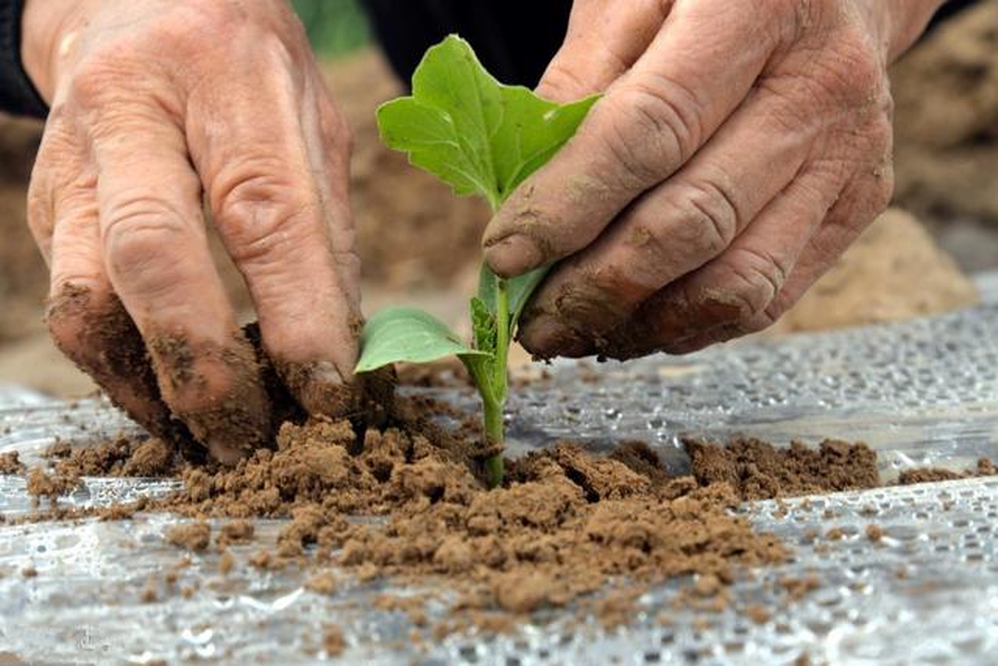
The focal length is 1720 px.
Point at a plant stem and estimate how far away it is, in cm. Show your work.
Position in the image: (499, 387)
Endpoints: (493, 487), (502, 279)
Apparent span = √((502 − 493)² + (487 − 279)²) = 208 px
Real span ≈ 5.1 cm
Depth = focal length × real span / apparent span = 1720 × 5.1 / 208 = 42.2 cm
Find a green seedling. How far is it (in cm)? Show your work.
Position in the image: (485, 167)
Endpoints: (470, 46), (488, 479)
Apparent span = √((488 − 470)² + (479 − 46)²) = 433 px
Real span ≈ 10.2 cm
Depth = focal length × real span / apparent span = 1720 × 10.2 / 433 = 40.5 cm
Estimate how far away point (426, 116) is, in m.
0.404
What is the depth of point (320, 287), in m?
0.413
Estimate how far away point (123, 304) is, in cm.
41.2
